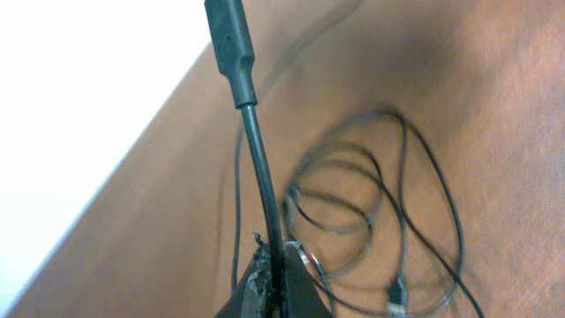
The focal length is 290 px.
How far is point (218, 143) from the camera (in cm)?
43.6
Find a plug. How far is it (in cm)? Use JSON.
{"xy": [232, 44], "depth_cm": 8.6}
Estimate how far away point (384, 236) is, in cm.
27.4
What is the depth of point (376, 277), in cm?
26.5
